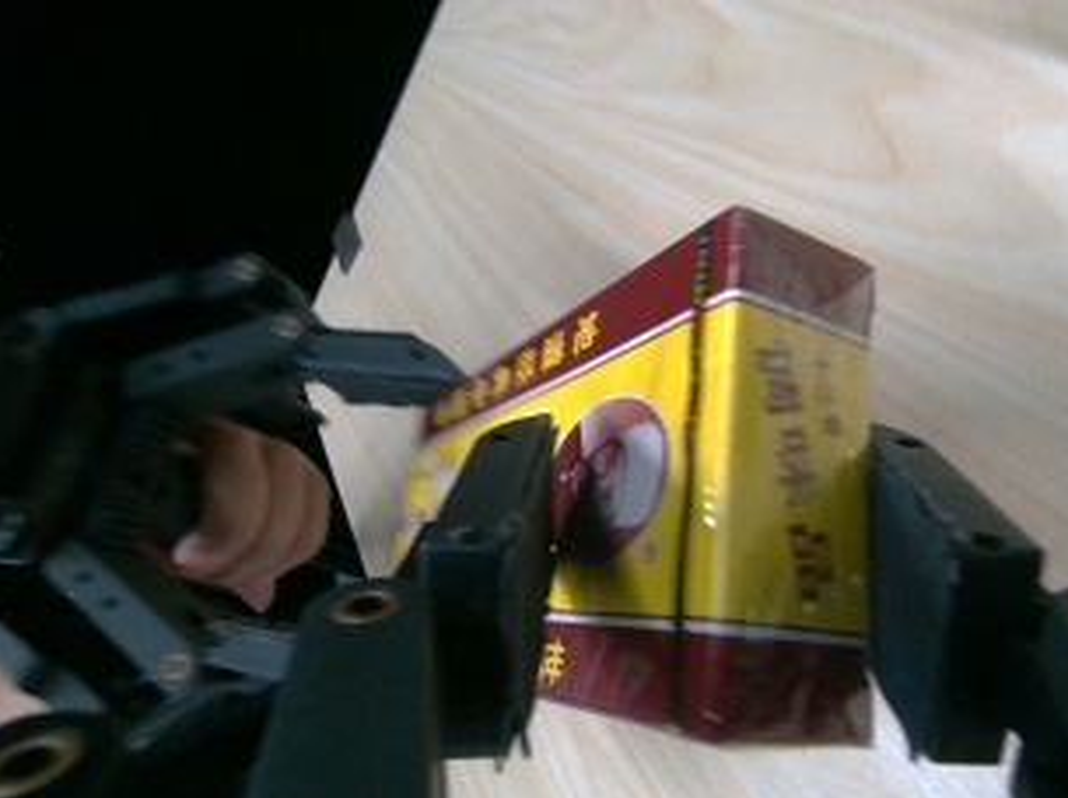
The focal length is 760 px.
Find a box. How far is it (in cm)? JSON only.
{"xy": [698, 376], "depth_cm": 8.6}
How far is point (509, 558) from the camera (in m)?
0.071
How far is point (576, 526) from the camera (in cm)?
9.7
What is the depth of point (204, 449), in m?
0.212
